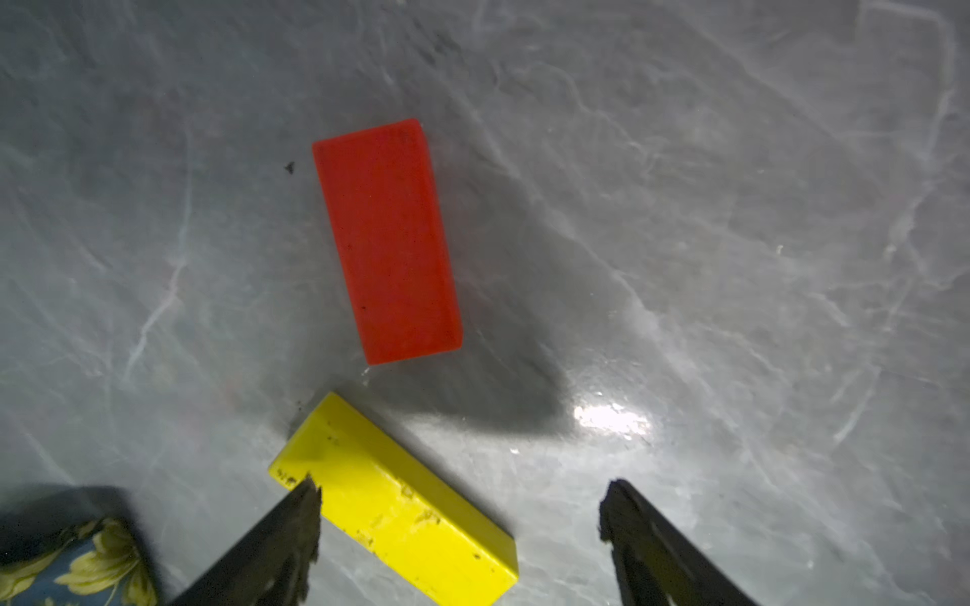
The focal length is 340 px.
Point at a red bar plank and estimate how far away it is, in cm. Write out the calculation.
Pixel: (372, 165)
Edge pixels: (339, 256), (443, 231)
Apparent span = sqrt((443 - 339)^2 + (256 - 231)^2) = 107 px
Physical span: about 2.9 cm
Distance from the camera = focal length * physical span / apparent span = 340 * 2.9 / 107 = 9.2 cm
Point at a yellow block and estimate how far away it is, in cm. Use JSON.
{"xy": [389, 501], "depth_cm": 11.0}
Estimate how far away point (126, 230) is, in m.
0.109
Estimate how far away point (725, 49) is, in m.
0.093
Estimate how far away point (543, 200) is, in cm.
10.3
